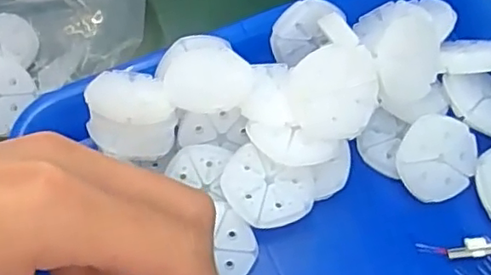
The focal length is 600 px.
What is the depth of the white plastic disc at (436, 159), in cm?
27.0
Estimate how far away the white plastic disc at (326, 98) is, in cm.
25.5
